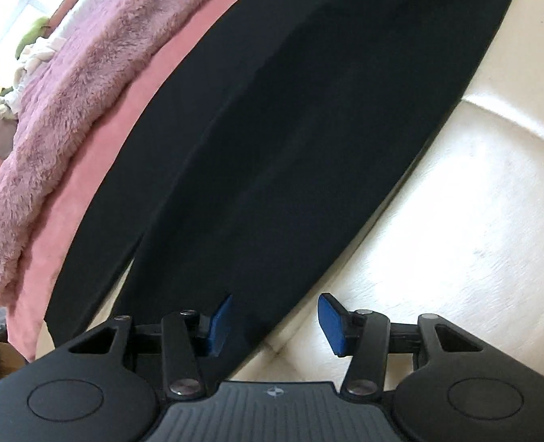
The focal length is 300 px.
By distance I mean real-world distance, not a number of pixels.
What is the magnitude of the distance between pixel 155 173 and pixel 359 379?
0.912 feet

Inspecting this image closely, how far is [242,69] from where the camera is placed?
0.890ft

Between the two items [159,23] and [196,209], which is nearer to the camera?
[196,209]

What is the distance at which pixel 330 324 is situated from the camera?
0.12 metres

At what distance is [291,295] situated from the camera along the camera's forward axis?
17.9cm

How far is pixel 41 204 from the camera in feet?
1.24

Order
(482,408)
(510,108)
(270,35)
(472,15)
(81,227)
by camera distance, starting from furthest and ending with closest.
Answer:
(81,227)
(270,35)
(472,15)
(510,108)
(482,408)

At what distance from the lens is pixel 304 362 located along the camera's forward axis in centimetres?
16.3

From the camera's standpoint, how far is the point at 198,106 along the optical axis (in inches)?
11.23

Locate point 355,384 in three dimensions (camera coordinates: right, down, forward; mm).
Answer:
(19, 38, 60)

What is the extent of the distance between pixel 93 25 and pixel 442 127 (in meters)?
1.20

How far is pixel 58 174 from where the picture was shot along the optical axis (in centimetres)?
37.8

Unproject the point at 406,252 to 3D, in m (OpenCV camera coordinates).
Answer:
(0.074, 0.017, 0.154)

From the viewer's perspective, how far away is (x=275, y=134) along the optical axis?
0.21 metres

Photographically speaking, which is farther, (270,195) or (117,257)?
(117,257)

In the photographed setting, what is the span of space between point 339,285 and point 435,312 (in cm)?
5.8

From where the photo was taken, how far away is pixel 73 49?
82.5 cm

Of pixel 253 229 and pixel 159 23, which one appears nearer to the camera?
pixel 253 229

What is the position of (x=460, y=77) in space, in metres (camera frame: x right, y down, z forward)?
(0.130, -0.100, 0.160)

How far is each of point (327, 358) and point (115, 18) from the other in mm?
511

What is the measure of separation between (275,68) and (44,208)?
0.42m

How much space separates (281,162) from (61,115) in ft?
1.22

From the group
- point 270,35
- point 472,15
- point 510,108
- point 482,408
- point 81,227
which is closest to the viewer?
point 482,408
